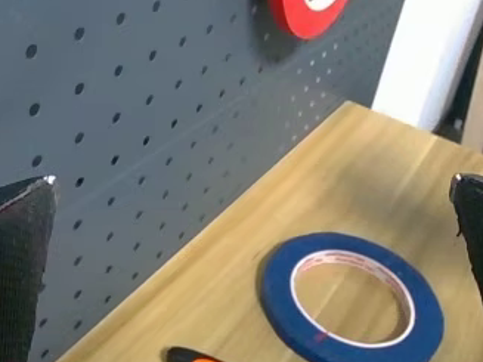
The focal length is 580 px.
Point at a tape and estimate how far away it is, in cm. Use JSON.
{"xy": [395, 359], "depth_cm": 33.3}
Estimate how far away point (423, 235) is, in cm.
44.2
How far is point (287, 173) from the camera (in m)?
0.483
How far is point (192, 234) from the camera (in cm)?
40.4
